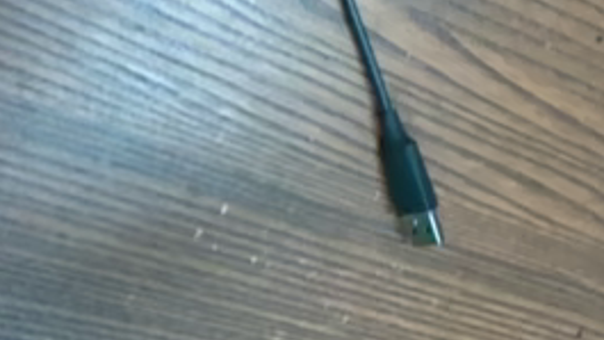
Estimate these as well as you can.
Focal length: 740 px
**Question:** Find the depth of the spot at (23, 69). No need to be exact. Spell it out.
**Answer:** twenty-two centimetres

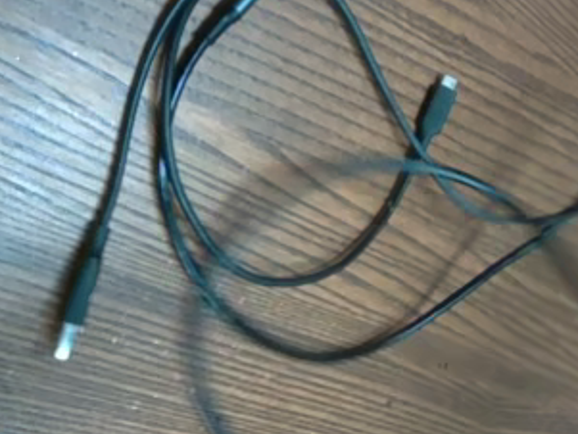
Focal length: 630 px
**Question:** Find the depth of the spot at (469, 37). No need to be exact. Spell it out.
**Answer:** thirty-three centimetres

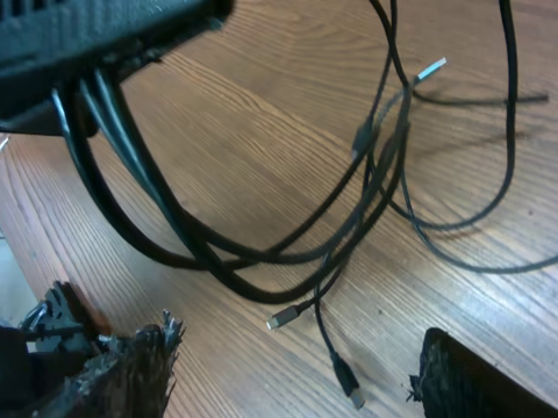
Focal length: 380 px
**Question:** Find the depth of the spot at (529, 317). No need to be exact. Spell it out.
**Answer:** twenty-eight centimetres

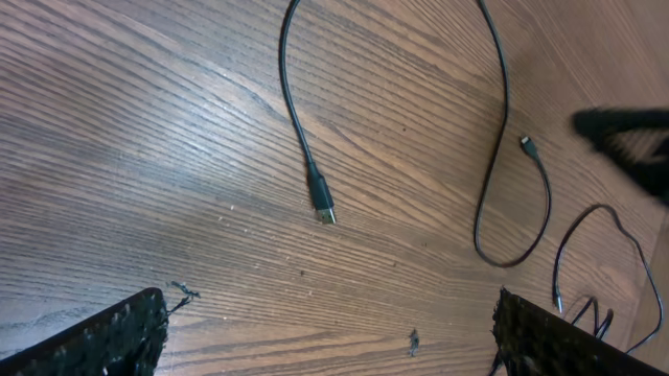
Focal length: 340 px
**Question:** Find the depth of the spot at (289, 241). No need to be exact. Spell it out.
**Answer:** twenty-six centimetres

